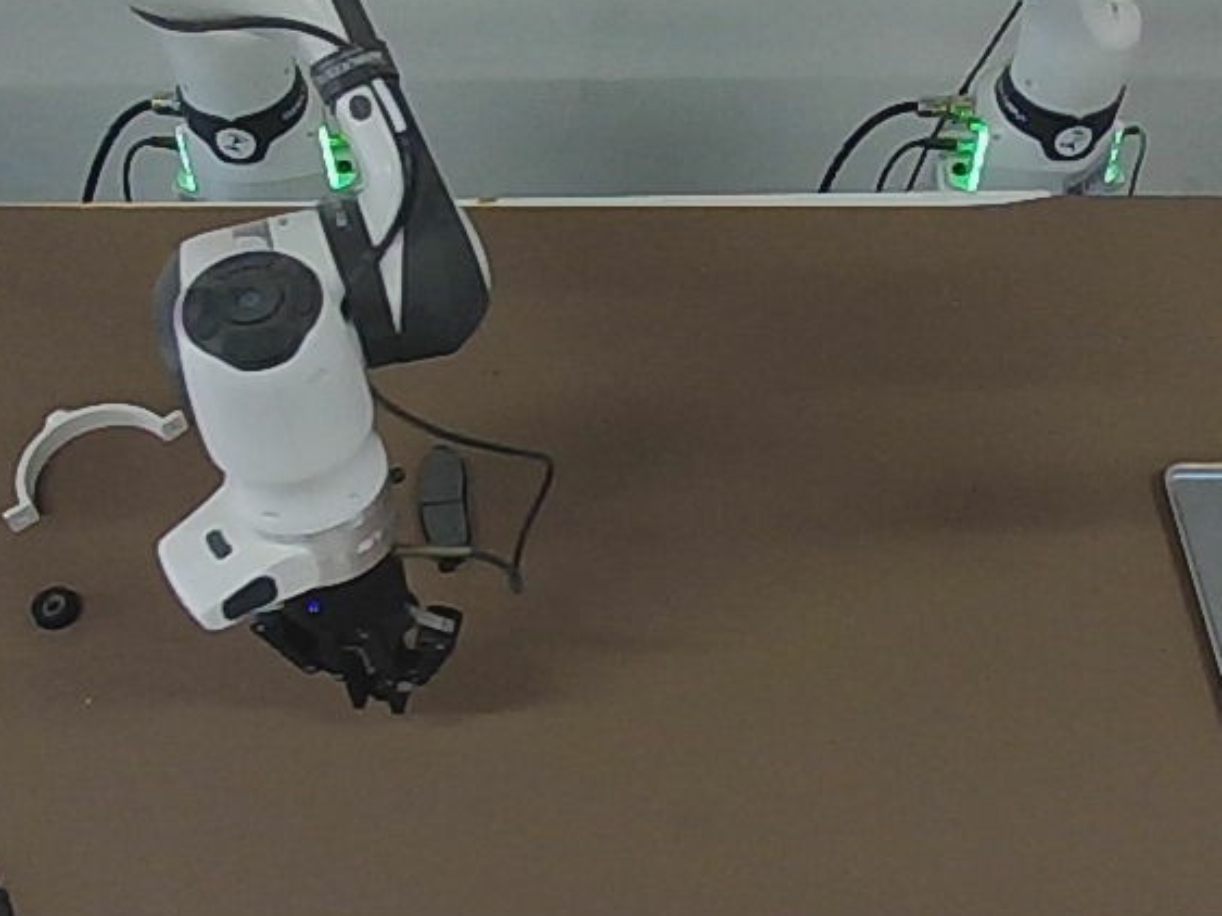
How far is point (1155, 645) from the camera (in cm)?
98.2
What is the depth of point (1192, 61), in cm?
192.2
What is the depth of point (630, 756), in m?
0.925
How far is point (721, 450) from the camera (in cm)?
108.6
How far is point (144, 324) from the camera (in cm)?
114.5
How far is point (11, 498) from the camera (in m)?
1.031
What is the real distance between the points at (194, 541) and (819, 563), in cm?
47.5
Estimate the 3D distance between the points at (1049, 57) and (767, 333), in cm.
39.0
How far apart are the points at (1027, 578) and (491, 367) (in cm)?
47.1
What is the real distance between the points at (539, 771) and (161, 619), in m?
0.306
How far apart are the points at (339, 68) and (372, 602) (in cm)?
30.3
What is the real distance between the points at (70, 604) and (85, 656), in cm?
4.4
